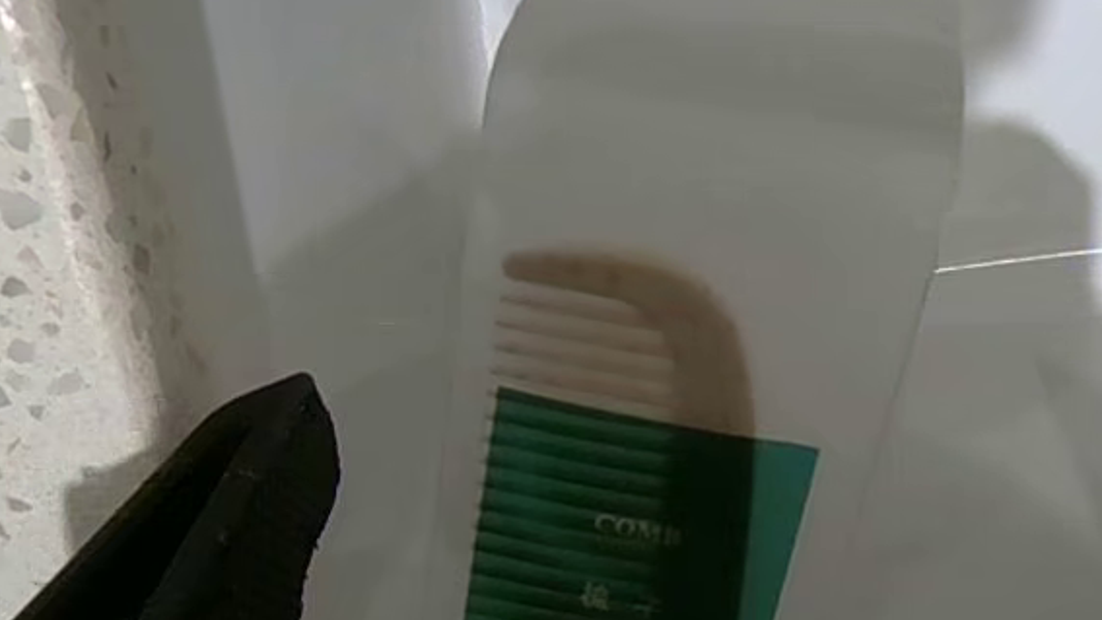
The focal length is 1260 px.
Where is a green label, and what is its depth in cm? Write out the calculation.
Pixel: (642, 512)
Opposite edges: (479, 527), (781, 585)
Size in the image = √((781 - 479)² + (585 - 527)²) = 308 px
Actual size ≈ 2.8 cm
Distance from the camera = focal length × actual size / size in the image = 1260 × 2.8 / 308 = 11.5 cm
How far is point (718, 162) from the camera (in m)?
0.105
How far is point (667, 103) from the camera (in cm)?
10.5
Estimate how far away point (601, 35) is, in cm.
10.8
